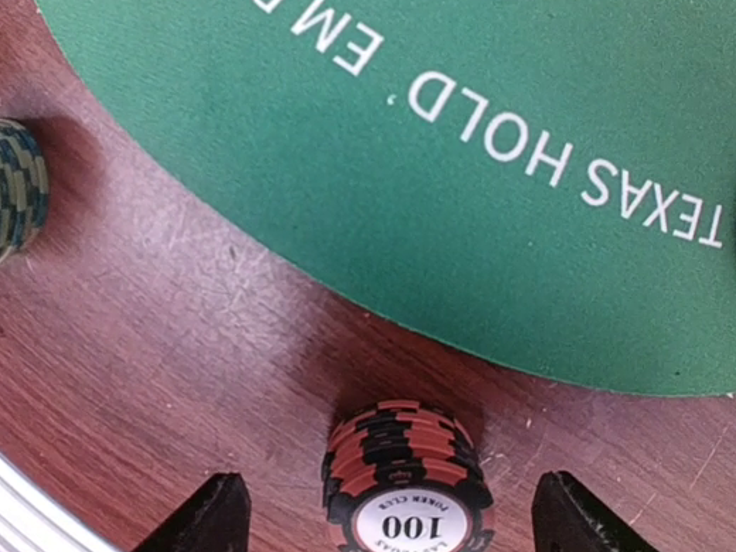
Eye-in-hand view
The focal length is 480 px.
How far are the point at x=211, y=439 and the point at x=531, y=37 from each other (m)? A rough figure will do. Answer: 0.13
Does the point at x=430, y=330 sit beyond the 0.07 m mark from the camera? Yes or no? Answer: Yes
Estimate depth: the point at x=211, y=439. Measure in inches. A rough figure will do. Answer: 5
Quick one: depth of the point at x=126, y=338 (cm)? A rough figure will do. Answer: 12
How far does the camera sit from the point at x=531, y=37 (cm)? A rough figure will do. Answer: 9
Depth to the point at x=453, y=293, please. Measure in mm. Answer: 107
